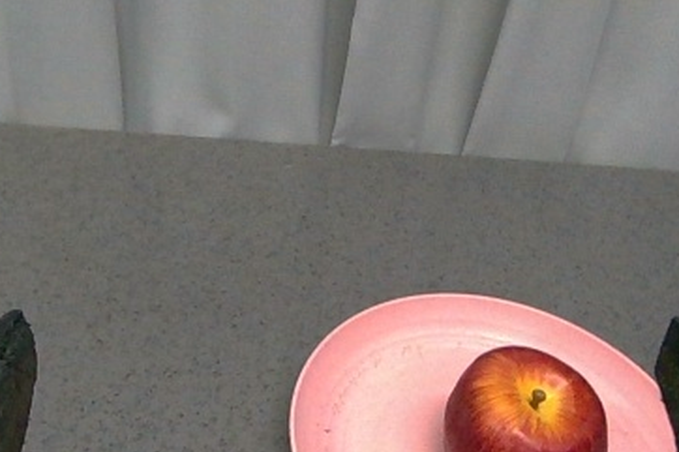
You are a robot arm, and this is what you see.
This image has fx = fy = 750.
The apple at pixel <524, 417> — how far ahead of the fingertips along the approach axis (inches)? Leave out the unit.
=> 7.1
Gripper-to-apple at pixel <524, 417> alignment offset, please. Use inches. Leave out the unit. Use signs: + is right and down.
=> +4.4, +8.0
